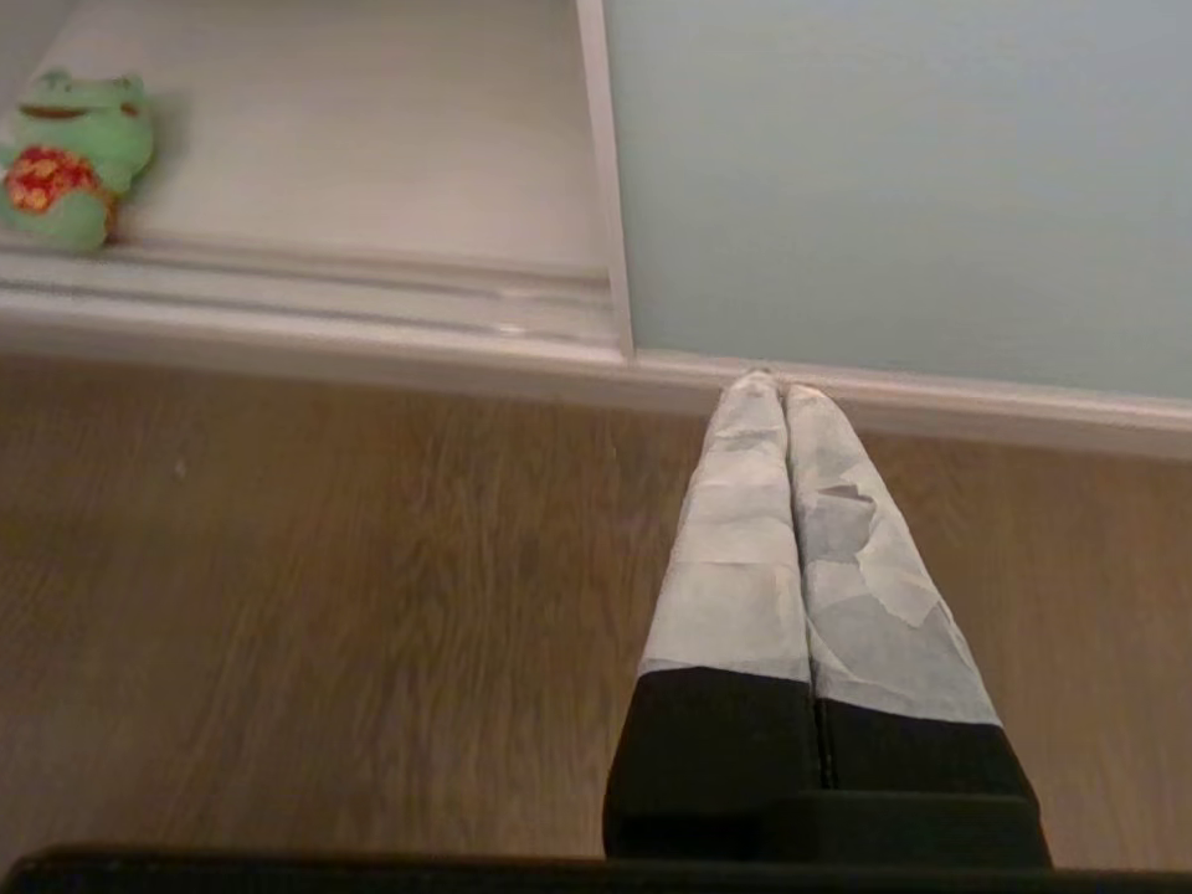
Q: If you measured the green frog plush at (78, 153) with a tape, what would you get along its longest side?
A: 15.9 centimetres
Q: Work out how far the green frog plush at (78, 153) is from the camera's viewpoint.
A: 71.6 centimetres
